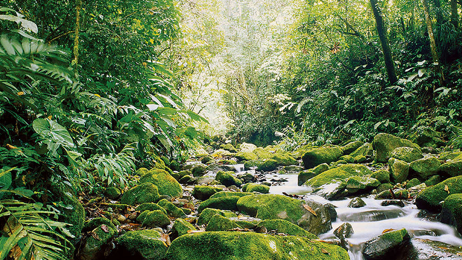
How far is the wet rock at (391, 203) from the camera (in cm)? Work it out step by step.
Opposite edges: (381, 202), (404, 204)
Actual size ≈ 36.6 cm
Size in the image = √((404 − 381)² + (204 − 202)²) = 23 px
Focal length ≈ 280 px
Depth = focal length × actual size ÷ size in the image = 280 × 36.6 ÷ 23 = 445.6 cm
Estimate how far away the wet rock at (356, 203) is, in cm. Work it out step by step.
Opposite edges: (348, 204), (366, 204)
Actual size ≈ 28.3 cm
Size in the image = 366 − 348 = 18 px
Depth = focal length × actual size ÷ size in the image = 280 × 28.3 ÷ 18 = 440.2 cm
